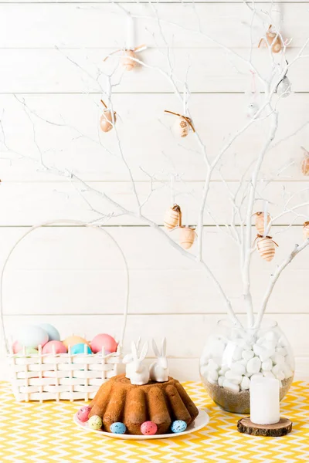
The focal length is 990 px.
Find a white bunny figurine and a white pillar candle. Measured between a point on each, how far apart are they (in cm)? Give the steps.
White bunny figurine: at (139, 366), depth: about 202.4 cm
White pillar candle: at (264, 400), depth: about 199.2 cm
Offset in the image plane: about 26.0 cm
Depth offset = 202.4 - 199.2 = 3.2 cm
Straight-line distance = sqrt(offset in the image plane^2 + depth offset^2) = sqrt(26.0^2 + 3.2^2) = 26.2 cm
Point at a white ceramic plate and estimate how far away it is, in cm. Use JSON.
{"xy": [191, 428], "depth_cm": 201.0}
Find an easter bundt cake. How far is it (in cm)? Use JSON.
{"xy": [142, 404], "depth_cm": 197.9}
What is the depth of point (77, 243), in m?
2.431
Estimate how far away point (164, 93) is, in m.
2.425
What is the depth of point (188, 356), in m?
2.449
